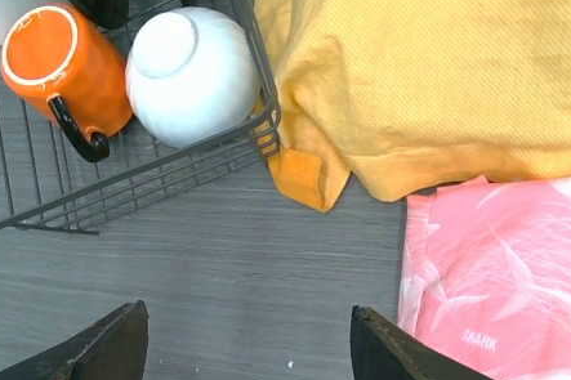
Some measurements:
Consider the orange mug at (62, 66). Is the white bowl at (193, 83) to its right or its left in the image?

Right

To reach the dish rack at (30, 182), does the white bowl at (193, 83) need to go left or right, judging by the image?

Left

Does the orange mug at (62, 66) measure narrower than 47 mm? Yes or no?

No

